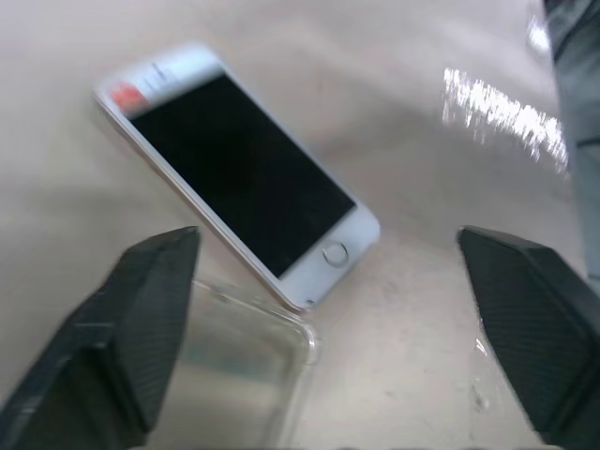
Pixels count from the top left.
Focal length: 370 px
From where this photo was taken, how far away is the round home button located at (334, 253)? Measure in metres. 0.143
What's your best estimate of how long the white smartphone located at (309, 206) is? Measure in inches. 4.8
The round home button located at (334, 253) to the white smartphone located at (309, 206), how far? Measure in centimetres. 2.1
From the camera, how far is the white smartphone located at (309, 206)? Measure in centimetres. 14.8
